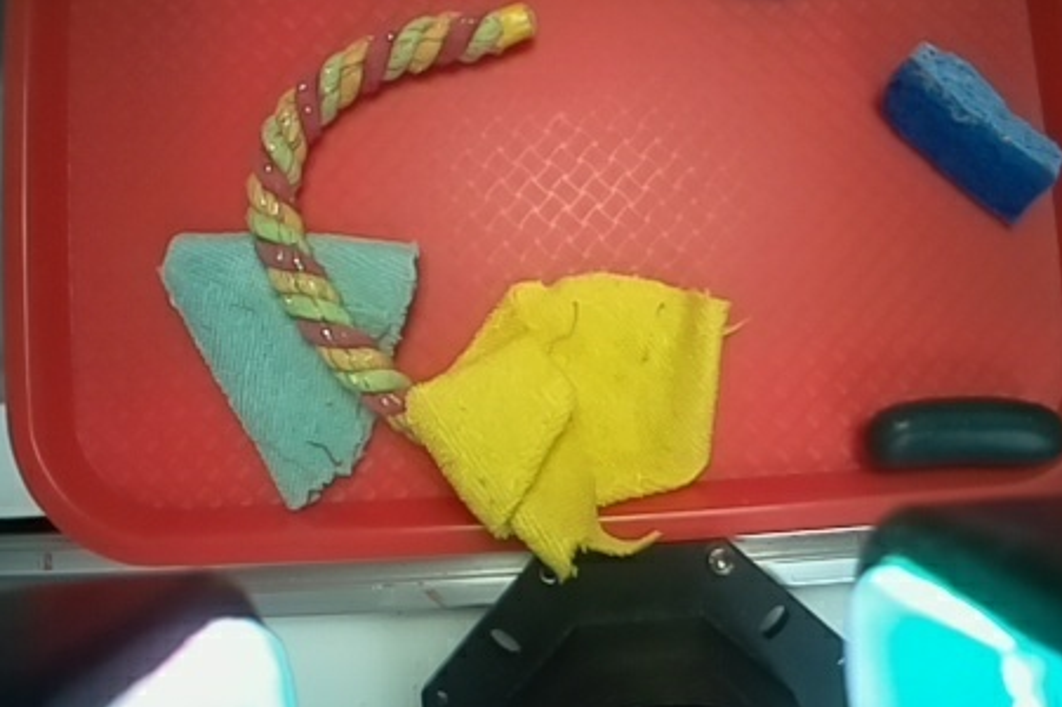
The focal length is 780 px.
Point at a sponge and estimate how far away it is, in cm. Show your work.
Position in the image: (973, 133)
Edges: (900, 69), (1039, 196)
Size in pixels = √((1039 − 900)² + (196 − 69)²) = 188 px
Actual size ≈ 6.5 cm
Distance = focal length × actual size / size in pixels = 780 × 6.5 / 188 = 27.0 cm
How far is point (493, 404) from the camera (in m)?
0.238
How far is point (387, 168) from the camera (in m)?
0.272
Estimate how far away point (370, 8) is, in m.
0.276
